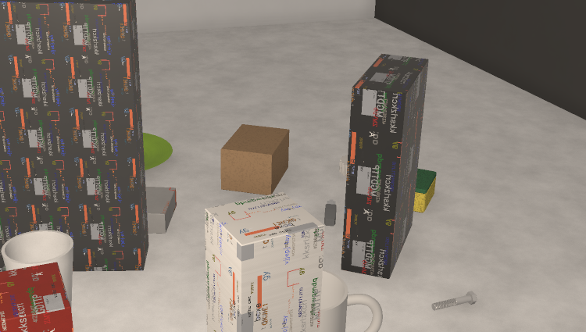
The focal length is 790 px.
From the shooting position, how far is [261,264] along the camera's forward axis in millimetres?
584

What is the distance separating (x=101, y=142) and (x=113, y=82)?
0.069m

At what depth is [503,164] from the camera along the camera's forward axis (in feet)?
4.017

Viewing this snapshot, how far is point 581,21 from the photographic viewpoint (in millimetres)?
1400

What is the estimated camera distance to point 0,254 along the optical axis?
0.889m

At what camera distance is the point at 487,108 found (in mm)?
1463

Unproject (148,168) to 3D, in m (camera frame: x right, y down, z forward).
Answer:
(-0.209, 0.003, 1.139)

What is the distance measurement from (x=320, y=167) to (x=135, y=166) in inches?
15.71

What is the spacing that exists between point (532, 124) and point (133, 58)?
2.697 ft

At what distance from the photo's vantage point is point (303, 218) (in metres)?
0.609

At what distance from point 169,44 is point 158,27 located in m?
0.114

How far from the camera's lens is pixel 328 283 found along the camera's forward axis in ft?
2.509

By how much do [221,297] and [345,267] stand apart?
0.320 metres

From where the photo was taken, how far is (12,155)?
0.842 metres

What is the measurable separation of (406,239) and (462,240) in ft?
0.234

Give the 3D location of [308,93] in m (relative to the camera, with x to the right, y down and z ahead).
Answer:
(0.029, -0.140, 1.516)

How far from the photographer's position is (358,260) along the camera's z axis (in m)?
0.910

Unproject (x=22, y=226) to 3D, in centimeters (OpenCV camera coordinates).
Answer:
(-30.0, 6.8, 87.7)
